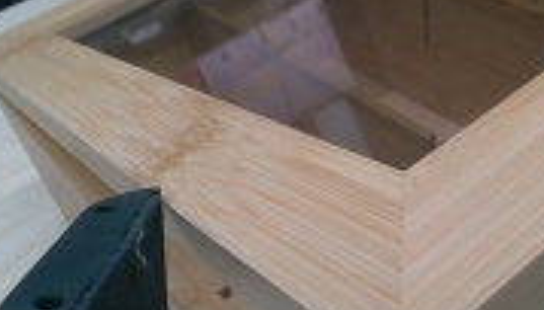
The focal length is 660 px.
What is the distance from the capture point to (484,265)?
7.5cm

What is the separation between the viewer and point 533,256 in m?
0.074

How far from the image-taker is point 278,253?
0.087 m

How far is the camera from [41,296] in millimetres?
73

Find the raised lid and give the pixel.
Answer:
[454, 205]

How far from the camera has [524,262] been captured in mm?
73

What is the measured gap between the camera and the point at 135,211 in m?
0.093

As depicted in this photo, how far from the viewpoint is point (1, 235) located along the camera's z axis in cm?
30.1

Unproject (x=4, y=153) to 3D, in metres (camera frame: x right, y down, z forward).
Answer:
(-0.138, 0.000, 0.350)

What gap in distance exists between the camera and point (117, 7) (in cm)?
27.3
